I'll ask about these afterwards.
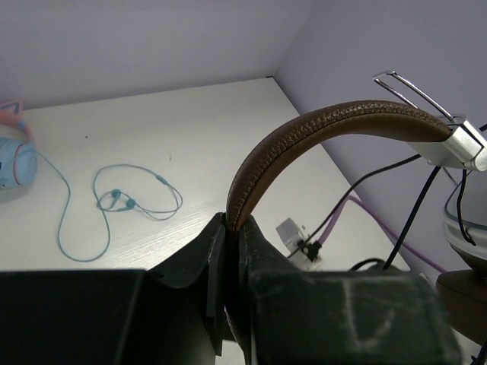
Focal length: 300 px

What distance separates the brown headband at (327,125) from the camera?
11.9cm
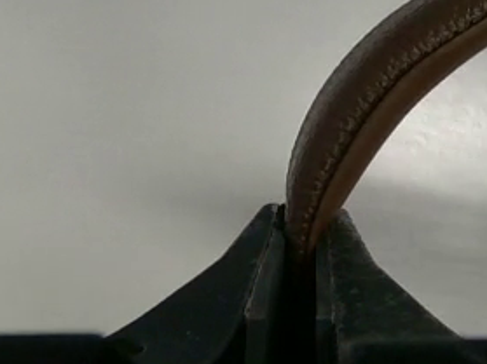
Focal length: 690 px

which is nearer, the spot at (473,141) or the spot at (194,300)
the spot at (194,300)
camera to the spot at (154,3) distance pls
30.0cm
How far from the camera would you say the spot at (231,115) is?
29.4cm
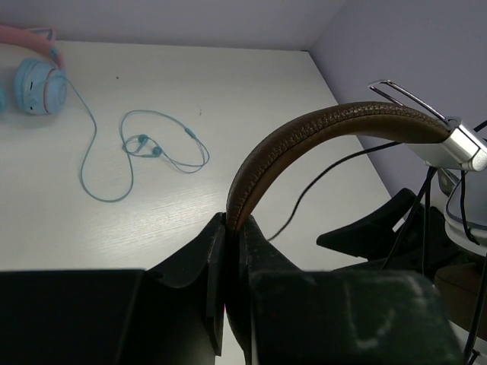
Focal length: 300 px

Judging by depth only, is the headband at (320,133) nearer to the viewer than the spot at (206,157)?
yes
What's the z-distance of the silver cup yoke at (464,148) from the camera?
13.7cm
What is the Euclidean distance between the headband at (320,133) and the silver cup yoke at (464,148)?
7.3cm
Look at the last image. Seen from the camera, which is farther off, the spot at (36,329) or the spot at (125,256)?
the spot at (125,256)
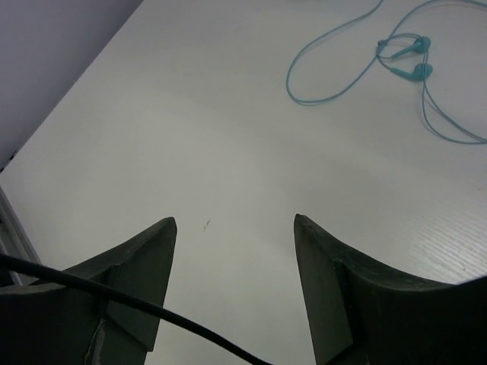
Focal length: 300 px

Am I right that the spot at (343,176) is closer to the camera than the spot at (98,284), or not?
no
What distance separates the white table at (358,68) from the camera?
32.0cm
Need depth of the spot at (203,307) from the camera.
28.6cm
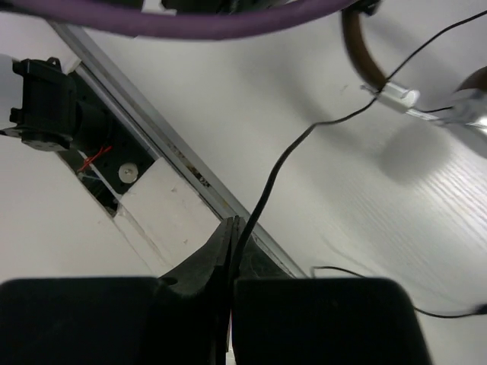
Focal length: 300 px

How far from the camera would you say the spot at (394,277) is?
33.3cm
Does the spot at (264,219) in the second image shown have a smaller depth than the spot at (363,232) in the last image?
yes
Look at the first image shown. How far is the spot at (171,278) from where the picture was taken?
6.9cm
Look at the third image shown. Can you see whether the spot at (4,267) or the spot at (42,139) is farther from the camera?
the spot at (42,139)
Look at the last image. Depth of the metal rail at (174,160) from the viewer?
40.7cm
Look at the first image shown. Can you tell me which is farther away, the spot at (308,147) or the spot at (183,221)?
the spot at (183,221)
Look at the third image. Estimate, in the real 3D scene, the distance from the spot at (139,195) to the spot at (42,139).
17.4cm
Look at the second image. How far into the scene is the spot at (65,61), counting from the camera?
29.8cm
